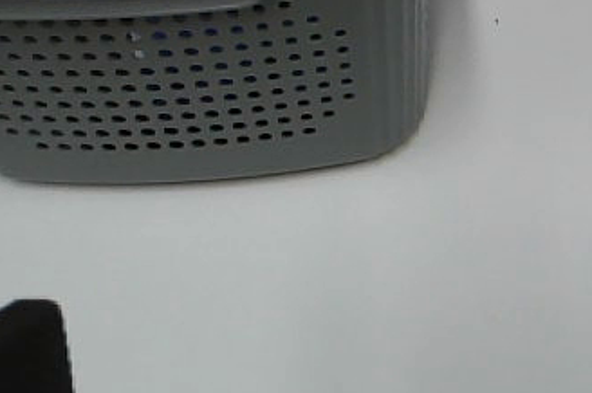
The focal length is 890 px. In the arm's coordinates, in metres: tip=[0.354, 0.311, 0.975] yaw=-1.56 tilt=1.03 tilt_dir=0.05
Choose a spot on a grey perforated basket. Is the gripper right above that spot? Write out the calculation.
Grey perforated basket: pixel (213, 76)
Spot straight below the gripper: below the image
Error right in the image ≈ -0.098 m
Error up in the image ≈ 0.208 m
Image right, in the arm's axes = (cos(yaw), sin(yaw)) = (cos(-1.56), sin(-1.56)) = (0.011, -1.000)
Image up, in the arm's axes = (-sin(yaw), cos(yaw)) = (1.000, 0.011)
Move = error right × image right + error up × image up = -0.098 × (0.011, -1.000) + 0.208 × (1.000, 0.011) = (0.207, 0.100) m
New position = tip + move = (0.354, 0.311) + (0.207, 0.100) = (0.561, 0.411) m
Length of the move = √(0.207² + 0.100²) = 0.230 m
Lined up (within 0.02 m)? 0.230 ≥ 0.02, so no
